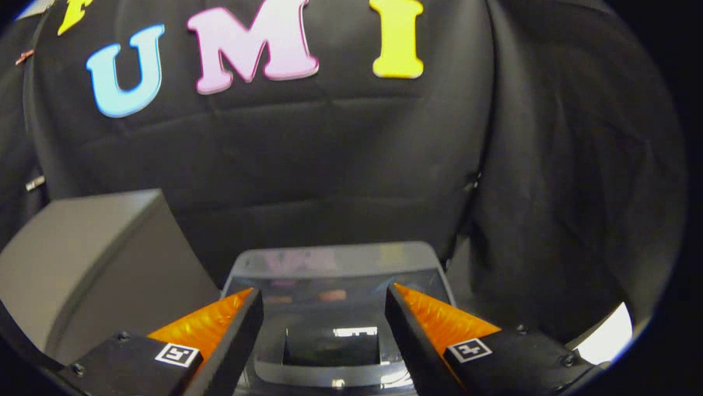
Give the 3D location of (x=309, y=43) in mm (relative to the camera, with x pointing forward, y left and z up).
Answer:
(549, 98, 466)

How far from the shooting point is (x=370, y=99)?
2.178 ft

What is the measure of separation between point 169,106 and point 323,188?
0.566 metres

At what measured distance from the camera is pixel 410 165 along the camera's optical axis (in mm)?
792

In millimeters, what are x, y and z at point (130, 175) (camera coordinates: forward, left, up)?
(640, 767, 88)

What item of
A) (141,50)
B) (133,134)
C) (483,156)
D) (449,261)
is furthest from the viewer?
(449,261)

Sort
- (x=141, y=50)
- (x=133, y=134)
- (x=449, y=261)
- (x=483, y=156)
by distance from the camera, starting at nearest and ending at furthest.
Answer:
(x=141, y=50) → (x=133, y=134) → (x=483, y=156) → (x=449, y=261)

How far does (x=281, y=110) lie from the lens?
643mm

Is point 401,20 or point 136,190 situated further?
point 136,190

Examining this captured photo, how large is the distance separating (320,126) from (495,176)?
61.2 centimetres

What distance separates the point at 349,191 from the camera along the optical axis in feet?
2.655

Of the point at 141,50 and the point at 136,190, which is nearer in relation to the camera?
the point at 141,50

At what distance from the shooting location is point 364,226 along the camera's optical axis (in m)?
0.888

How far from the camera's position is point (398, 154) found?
0.766 meters

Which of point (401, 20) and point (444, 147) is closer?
point (401, 20)

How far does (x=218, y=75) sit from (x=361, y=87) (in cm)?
40.3

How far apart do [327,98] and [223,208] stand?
523mm

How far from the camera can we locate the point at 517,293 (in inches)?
28.78

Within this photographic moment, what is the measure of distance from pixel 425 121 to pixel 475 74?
0.855 feet

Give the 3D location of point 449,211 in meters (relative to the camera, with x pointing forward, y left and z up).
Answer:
(0.916, -0.371, -0.058)

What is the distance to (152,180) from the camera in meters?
0.670

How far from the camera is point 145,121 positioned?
56.2 cm

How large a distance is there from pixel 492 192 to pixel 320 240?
2.123ft
